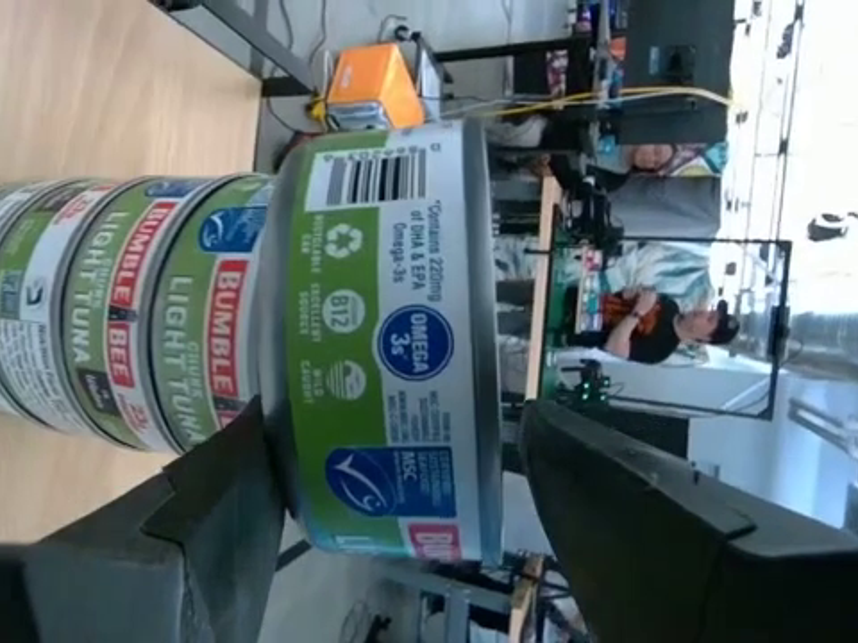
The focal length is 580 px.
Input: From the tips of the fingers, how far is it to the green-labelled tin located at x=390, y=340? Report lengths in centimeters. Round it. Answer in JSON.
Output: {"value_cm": 3}
